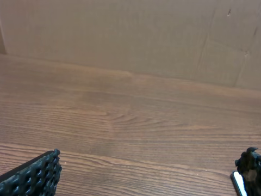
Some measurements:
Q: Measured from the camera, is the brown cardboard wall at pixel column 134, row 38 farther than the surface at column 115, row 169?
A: yep
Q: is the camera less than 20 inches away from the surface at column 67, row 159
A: yep
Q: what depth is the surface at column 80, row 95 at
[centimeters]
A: 46.6
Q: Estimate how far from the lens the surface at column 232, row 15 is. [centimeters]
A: 50.3
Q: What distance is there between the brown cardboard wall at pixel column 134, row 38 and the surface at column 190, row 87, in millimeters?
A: 241
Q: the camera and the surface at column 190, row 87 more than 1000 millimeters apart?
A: nope
